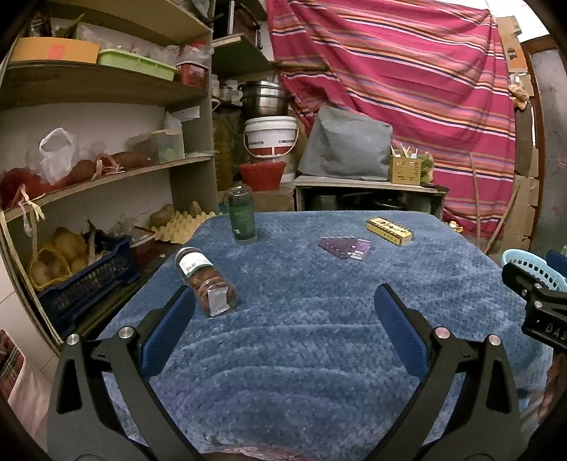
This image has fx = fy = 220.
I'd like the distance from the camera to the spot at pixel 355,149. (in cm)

96.1 centimeters from the camera.

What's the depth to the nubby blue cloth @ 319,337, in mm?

232 millimeters from the camera.

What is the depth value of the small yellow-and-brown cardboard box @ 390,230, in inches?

It's 18.7 inches away.

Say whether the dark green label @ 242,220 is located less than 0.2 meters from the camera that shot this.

No

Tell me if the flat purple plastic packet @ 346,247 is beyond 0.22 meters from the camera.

Yes

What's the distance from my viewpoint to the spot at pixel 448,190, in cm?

Approximately 77.5 centimeters.

